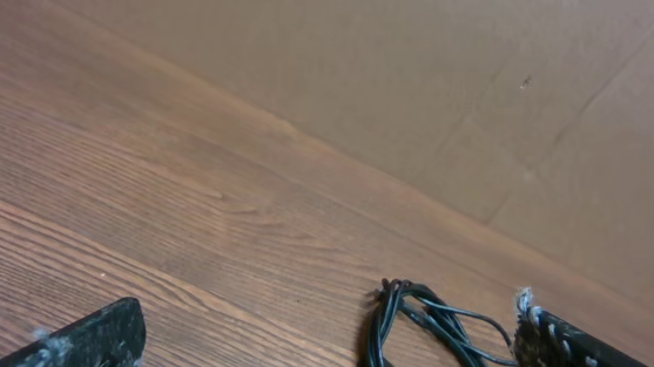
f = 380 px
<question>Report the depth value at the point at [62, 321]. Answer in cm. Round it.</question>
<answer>23 cm.</answer>
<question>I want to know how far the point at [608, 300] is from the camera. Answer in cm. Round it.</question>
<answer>63 cm.</answer>
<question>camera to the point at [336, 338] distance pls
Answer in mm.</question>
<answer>311 mm.</answer>
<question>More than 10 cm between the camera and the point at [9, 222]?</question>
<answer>Yes.</answer>
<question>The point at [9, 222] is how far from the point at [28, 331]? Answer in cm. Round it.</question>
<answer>9 cm.</answer>
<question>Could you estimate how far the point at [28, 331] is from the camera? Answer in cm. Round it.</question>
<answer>22 cm.</answer>
